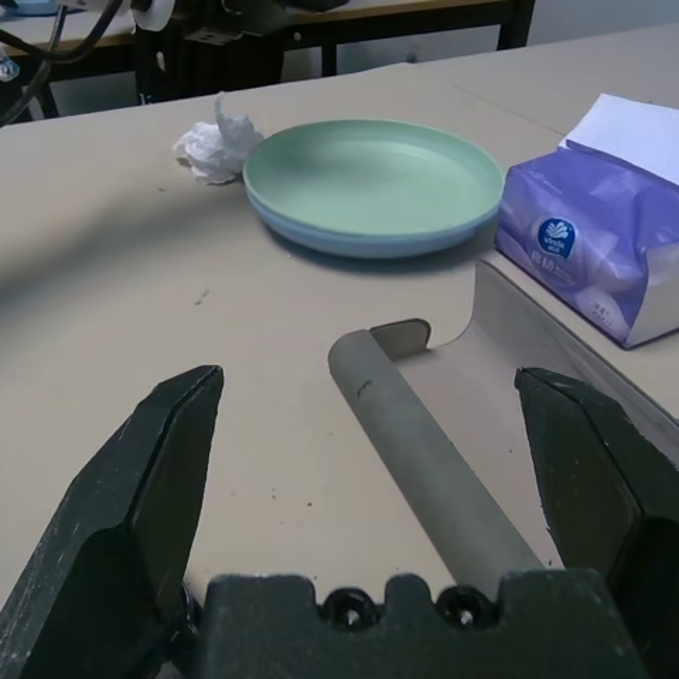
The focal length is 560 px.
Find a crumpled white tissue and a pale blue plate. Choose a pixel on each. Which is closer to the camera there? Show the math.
Crumpled white tissue: pixel (214, 142), depth ≈ 45.6 cm
Pale blue plate: pixel (331, 238), depth ≈ 34.0 cm
Comparison: 34.0 < 45.6
Closer to the camera: pale blue plate
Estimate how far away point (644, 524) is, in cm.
7.6
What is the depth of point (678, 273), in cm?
27.5
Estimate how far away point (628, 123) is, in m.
0.324
